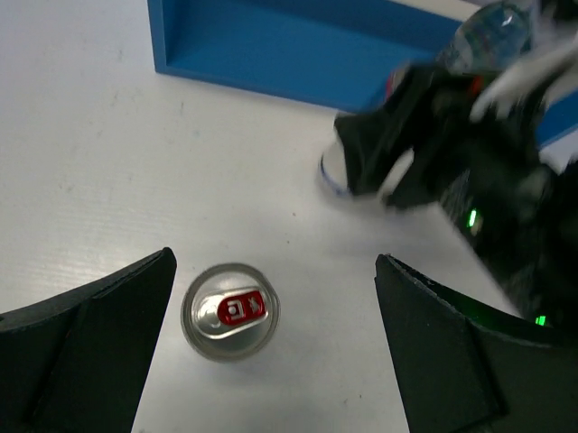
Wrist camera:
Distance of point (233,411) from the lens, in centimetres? Approx. 28.7 centimetres.
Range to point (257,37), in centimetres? Approx. 41.1 centimetres.
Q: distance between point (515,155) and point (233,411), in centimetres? Approx. 27.2 centimetres.
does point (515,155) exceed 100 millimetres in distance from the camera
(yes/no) Yes.
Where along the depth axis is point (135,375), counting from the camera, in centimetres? Approx. 11.4 centimetres.
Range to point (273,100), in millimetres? Approx. 399 millimetres.
